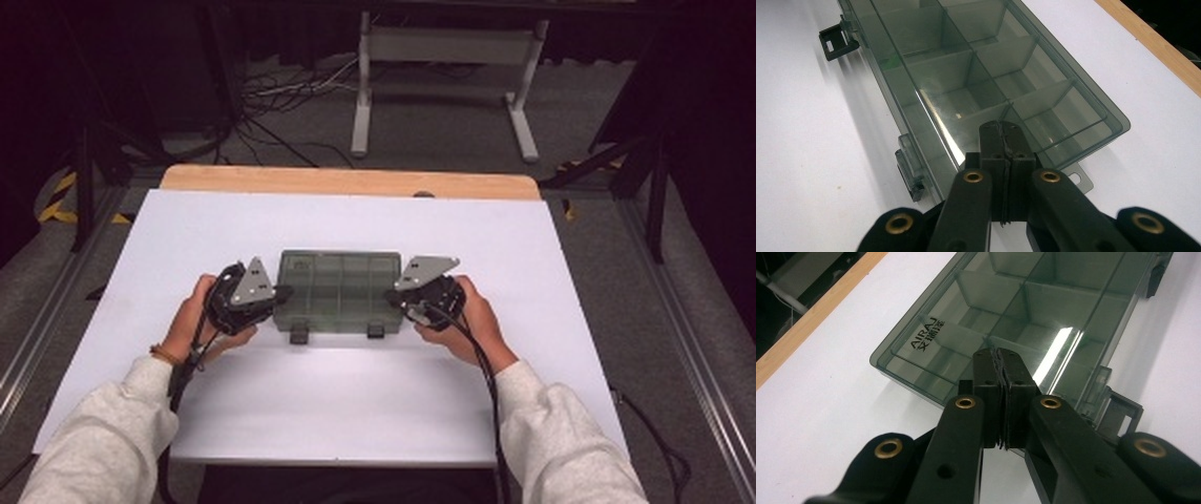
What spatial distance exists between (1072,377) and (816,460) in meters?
0.208

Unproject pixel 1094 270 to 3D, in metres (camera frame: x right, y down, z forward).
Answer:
(0.088, -0.081, 0.170)

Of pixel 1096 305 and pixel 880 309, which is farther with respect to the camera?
pixel 880 309

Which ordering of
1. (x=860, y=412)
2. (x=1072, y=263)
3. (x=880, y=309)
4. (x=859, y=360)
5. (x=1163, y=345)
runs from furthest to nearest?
(x=880, y=309) → (x=859, y=360) → (x=860, y=412) → (x=1072, y=263) → (x=1163, y=345)

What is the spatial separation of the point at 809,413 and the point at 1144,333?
29.0 cm

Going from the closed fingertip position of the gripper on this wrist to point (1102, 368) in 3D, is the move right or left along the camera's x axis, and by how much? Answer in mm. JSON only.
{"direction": "right", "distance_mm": 52}

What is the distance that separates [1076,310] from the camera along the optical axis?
0.487 ft

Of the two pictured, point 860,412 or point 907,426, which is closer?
point 907,426

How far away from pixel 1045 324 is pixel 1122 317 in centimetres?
6.5

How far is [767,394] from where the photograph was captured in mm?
250

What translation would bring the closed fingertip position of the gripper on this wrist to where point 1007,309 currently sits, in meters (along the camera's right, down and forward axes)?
(0.009, -0.047, 0.036)

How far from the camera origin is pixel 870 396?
204 millimetres

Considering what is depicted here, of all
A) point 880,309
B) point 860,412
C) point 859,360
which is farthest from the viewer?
point 880,309

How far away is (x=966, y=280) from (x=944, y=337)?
0.210ft

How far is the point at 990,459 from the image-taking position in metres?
0.147

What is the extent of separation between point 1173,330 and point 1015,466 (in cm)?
13.8

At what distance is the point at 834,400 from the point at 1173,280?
11.84 inches

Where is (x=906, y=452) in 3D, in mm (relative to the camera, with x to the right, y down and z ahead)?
(-19, 20, 60)

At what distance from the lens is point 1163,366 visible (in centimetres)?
14.2

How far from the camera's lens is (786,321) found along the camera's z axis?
1622 millimetres

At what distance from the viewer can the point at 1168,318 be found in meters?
0.155

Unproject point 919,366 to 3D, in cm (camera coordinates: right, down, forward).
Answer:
(-3.8, -0.8, 14.7)

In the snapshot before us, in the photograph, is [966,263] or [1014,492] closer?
[1014,492]

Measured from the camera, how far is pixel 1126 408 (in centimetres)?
11.8

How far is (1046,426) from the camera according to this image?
0.218 ft

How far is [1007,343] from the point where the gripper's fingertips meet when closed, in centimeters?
2.4

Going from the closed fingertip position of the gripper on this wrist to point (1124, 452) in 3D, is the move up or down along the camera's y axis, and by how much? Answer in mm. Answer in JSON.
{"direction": "down", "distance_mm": 18}
